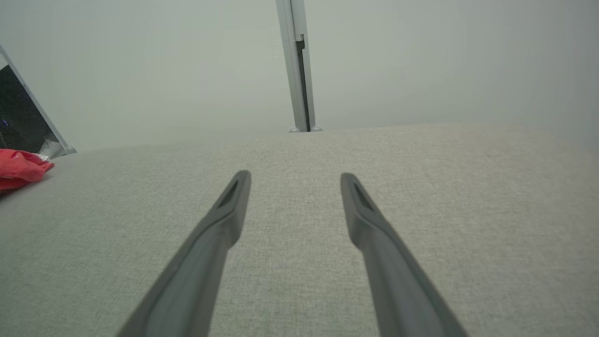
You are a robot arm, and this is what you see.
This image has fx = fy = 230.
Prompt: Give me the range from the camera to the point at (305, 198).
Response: Around 254 millimetres.

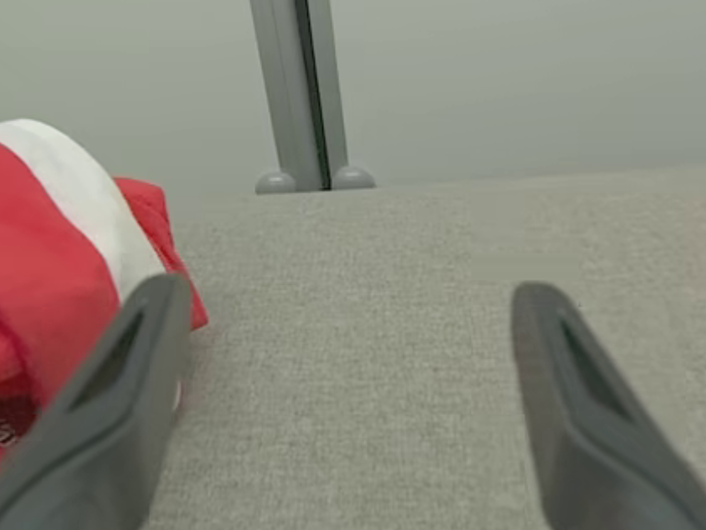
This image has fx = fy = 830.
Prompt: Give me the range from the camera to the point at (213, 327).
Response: Around 328 millimetres.

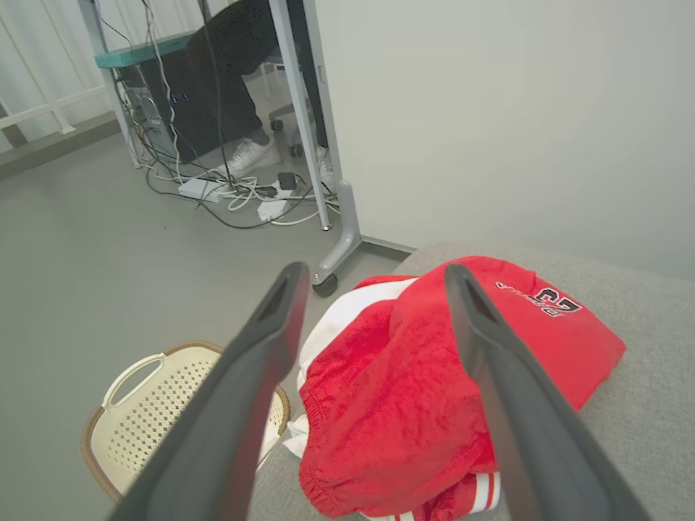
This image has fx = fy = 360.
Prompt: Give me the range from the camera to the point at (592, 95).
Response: Around 503 millimetres.

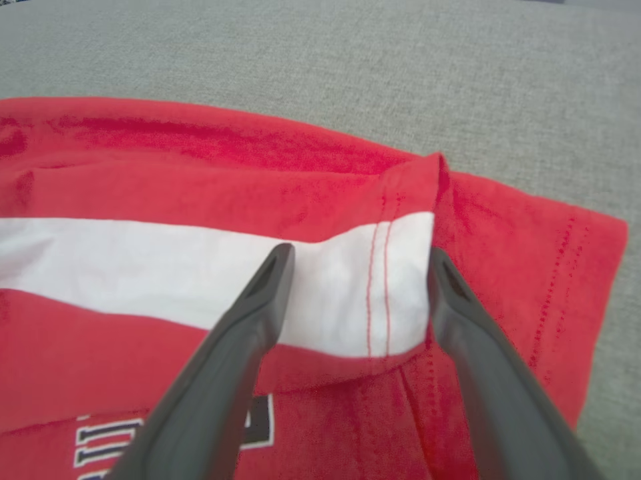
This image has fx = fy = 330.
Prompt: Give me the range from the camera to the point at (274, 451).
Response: Around 91 millimetres.

